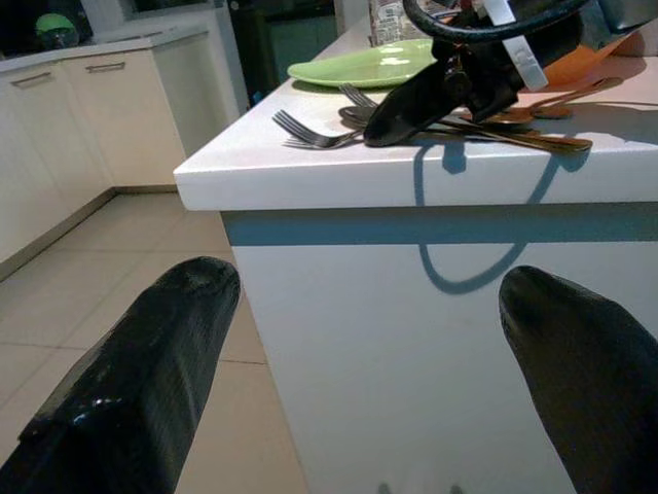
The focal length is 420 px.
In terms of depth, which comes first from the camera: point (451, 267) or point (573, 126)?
Point (573, 126).

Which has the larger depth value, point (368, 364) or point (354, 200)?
Point (368, 364).

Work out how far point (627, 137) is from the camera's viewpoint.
24.4 centimetres.

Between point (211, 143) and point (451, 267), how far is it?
22.0 centimetres.

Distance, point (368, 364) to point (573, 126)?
26.4 centimetres.

